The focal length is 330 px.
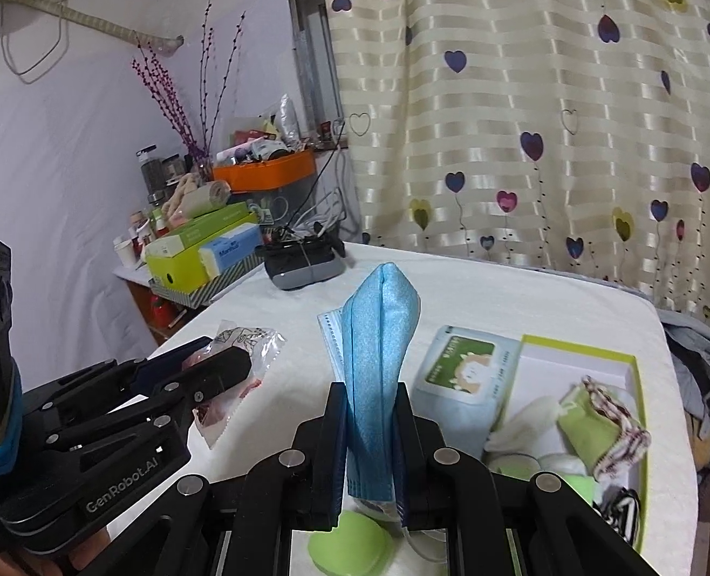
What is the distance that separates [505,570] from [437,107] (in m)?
0.730

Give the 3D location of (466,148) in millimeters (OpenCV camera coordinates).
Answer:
(235, -300, 637)

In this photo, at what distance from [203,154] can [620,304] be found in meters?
1.203

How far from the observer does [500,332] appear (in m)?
0.411

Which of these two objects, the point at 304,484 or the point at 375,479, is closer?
the point at 304,484

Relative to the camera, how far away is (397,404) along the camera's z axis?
0.097 m

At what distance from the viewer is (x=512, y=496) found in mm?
59

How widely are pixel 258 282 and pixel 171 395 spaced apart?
1.793ft

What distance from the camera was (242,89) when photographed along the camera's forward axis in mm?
920

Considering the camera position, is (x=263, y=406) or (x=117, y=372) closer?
(x=117, y=372)

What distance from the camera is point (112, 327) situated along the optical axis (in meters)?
1.036

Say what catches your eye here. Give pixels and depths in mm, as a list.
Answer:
- folded blue face mask (380, 326): 105 mm
- white table (528, 293): 473 mm

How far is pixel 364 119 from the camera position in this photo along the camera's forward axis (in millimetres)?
635

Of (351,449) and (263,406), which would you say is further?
(263,406)

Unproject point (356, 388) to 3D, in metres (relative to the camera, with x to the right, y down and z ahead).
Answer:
(0.001, 0.032, 0.104)

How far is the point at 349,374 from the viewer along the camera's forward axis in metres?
0.108

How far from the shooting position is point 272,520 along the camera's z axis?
2.01 inches

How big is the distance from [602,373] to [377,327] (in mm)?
362
